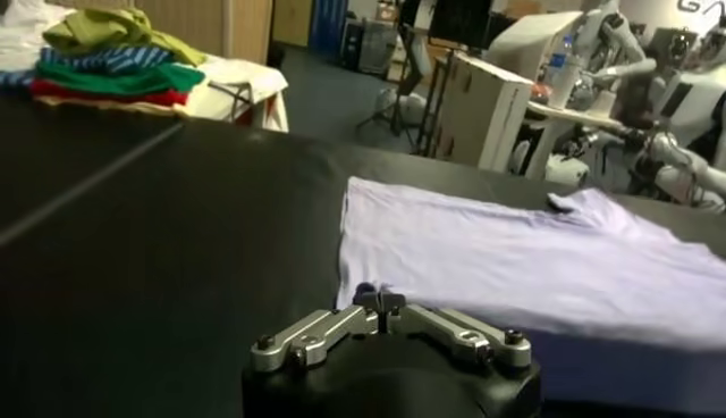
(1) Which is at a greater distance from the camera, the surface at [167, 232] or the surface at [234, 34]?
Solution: The surface at [234, 34].
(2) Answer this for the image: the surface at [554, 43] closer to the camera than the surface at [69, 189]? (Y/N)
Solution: N.
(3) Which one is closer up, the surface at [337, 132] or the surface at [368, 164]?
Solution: The surface at [368, 164].
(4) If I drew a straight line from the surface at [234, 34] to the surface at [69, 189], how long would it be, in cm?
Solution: 190.4 centimeters.
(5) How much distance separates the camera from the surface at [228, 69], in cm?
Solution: 101.5 centimeters.
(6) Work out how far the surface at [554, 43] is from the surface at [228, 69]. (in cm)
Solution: 207.9 centimeters.
